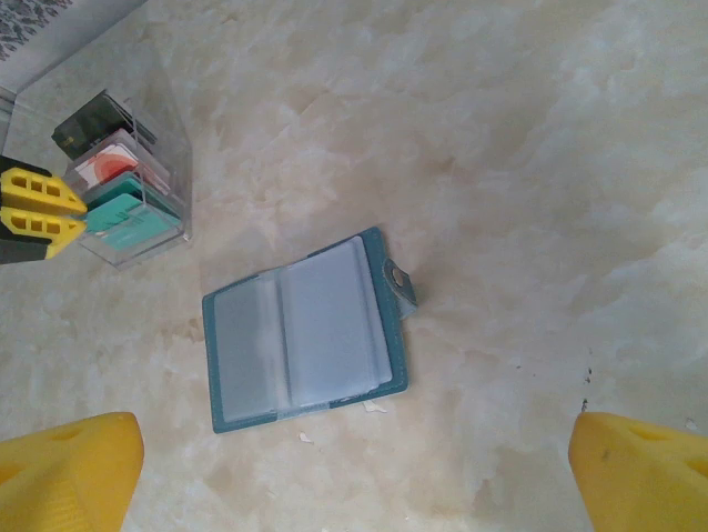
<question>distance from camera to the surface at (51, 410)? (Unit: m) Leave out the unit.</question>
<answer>0.436</answer>
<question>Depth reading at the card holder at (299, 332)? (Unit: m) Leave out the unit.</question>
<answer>0.287</answer>
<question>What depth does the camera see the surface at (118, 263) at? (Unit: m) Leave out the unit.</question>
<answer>0.427</answer>
